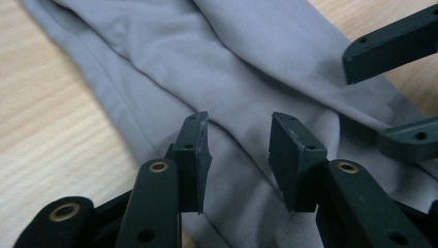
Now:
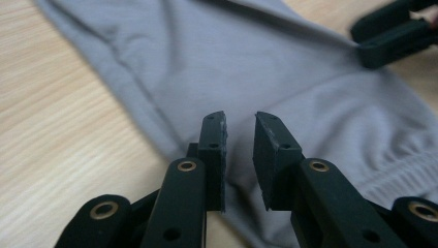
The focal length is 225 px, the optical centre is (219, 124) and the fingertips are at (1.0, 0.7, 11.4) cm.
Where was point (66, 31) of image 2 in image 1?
[55, 36]
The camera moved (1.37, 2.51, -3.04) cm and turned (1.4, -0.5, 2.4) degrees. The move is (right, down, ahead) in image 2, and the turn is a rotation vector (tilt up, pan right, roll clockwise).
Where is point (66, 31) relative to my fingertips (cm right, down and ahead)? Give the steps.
In image 1: (55, 36)
Lens distortion: small
Corrected for the turn = (55, 36) rotated by (-1.4, 0.5, -2.4) degrees = (56, 50)
Shift in y = 50 − 31 = 19 px
Pixels from centre = 50 − 124 = -74 px
Depth = (focal length × move down − pixels from centre × move ahead) / shift = (225 × 2.51 − (-74) × (-3.04)) / 19 = (564.75 − 224.96) / 19 = 339.79 / 19 = 17.9 cm
Right of the camera ≈ -12.3 cm
Down from the camera ≈ -7.5 cm
From the fingertips = (right, down, depth) − fingertips = (-12.3, -7.5, 17.9) − (1.0, 0.7, 11.4) = (-13.3, -8.2, 6.5) cm
Would closing now pinch that exact spot? no
